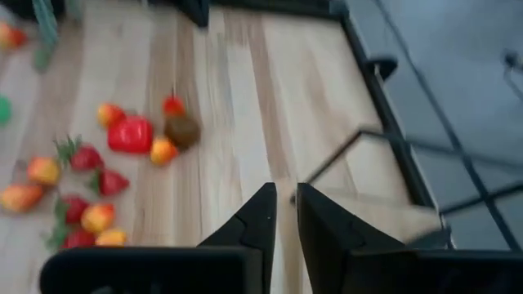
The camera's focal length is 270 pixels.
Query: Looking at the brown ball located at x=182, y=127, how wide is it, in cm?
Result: Looks like 5.0 cm.
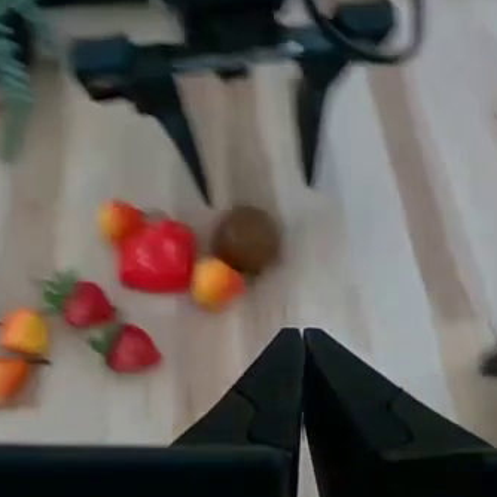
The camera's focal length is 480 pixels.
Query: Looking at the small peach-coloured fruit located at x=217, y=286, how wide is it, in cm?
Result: Looks like 3.2 cm.
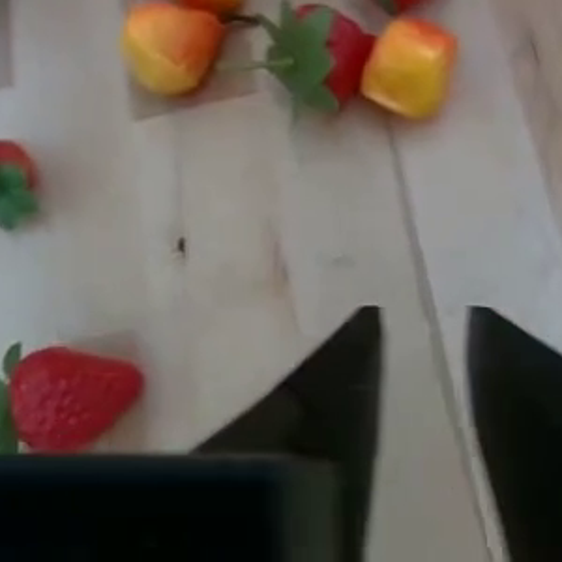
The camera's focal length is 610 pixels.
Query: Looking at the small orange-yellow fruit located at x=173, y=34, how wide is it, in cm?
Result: Looks like 3.0 cm.
